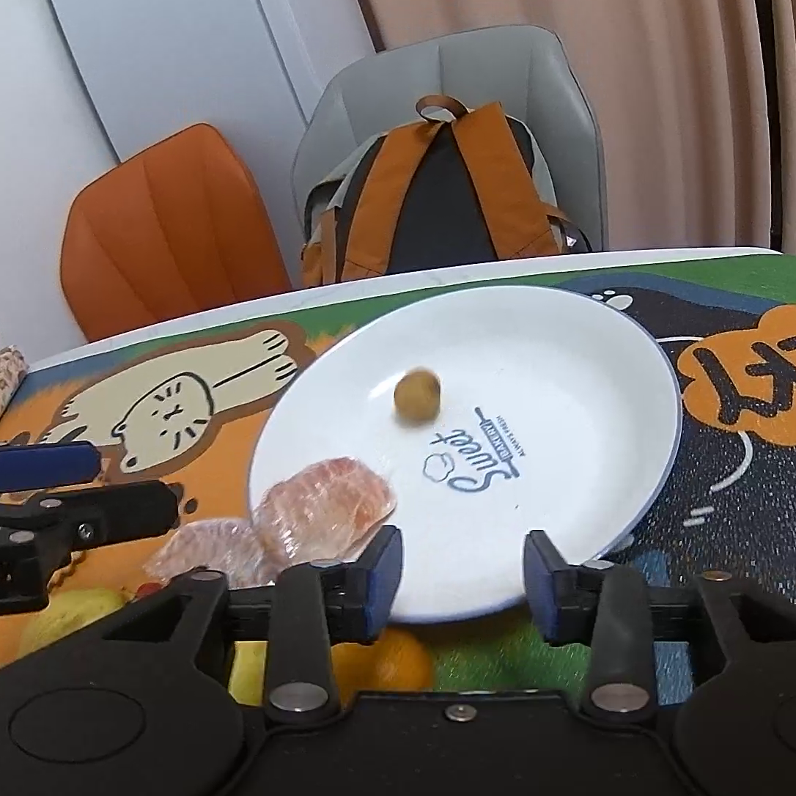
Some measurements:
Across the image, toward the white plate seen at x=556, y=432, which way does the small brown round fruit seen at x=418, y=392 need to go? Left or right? right
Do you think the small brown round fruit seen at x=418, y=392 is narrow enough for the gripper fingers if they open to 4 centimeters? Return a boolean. true
